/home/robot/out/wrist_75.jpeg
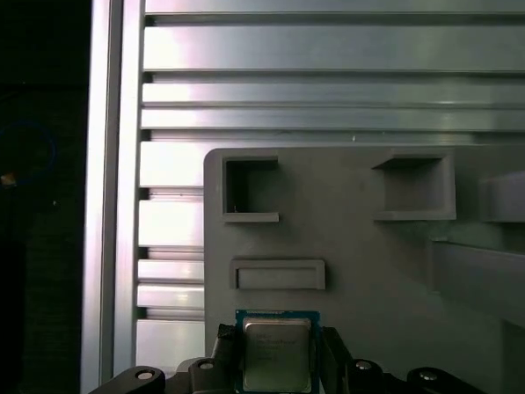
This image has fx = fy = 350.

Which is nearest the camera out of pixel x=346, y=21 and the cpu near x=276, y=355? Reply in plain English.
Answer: The cpu near x=276, y=355 sits closer.
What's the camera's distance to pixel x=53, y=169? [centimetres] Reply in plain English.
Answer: 109.9 cm.
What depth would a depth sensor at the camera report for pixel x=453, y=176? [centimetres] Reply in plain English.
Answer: The depth is 18.6 cm.
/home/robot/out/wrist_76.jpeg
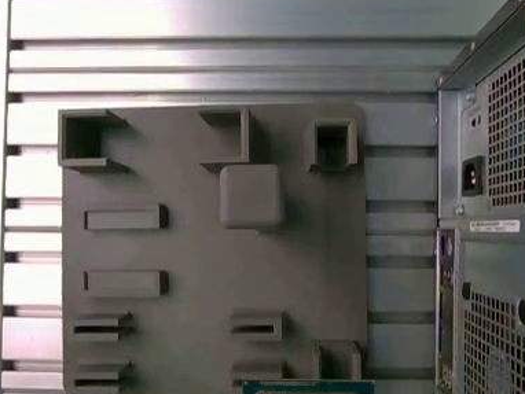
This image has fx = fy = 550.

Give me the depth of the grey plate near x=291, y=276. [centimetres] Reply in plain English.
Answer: Close to 38.3 cm.
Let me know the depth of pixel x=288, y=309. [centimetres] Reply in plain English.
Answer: Pixel x=288, y=309 sits about 38.2 cm away.
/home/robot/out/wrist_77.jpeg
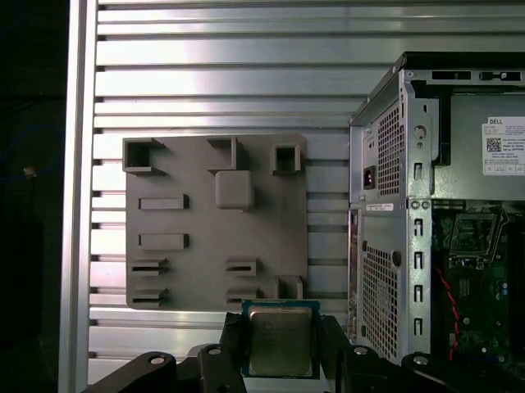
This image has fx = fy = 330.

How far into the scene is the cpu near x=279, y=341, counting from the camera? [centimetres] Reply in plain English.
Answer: Somewhere near 15.0 cm.
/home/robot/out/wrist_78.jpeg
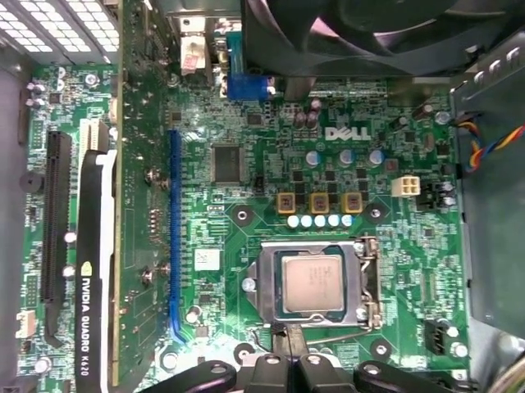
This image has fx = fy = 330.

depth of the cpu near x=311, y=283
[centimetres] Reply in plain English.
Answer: Around 17.5 cm.
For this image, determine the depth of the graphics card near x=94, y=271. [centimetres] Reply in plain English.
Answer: Depth: 10.7 cm.
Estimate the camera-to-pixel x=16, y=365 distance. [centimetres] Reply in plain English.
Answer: Estimated at 16.9 cm.
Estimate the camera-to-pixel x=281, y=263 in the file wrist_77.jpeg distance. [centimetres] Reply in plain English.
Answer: Its depth is about 38.4 cm.
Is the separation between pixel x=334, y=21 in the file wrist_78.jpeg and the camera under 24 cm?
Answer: Yes.
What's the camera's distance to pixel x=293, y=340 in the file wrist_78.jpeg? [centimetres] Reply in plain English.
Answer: Depth: 12.8 cm.
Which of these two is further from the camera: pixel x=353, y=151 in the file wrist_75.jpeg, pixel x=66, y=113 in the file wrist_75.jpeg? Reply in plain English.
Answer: That's pixel x=66, y=113 in the file wrist_75.jpeg.
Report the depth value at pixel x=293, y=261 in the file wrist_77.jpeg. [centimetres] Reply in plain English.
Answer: 38.4 cm or so.
